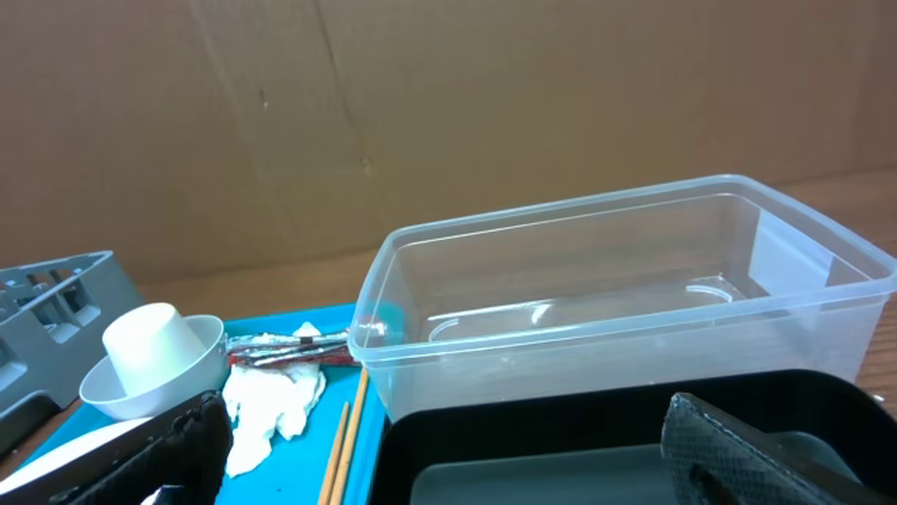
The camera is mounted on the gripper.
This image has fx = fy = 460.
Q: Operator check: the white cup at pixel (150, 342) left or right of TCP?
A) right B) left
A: B
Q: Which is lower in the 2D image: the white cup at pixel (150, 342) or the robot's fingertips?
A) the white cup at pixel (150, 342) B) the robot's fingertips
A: B
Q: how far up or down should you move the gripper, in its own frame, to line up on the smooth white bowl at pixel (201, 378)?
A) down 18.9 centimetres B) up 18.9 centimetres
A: A
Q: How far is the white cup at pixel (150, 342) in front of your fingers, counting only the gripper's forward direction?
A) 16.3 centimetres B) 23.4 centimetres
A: B
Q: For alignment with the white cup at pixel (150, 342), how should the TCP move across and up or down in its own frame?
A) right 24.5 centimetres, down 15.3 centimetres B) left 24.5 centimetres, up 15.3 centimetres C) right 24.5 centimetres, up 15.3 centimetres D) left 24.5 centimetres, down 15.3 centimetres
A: D
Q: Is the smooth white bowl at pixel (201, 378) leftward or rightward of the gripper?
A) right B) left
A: B
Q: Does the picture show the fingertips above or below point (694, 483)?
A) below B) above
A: B
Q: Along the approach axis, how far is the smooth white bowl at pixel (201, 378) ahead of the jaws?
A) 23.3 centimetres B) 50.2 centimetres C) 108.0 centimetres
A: A
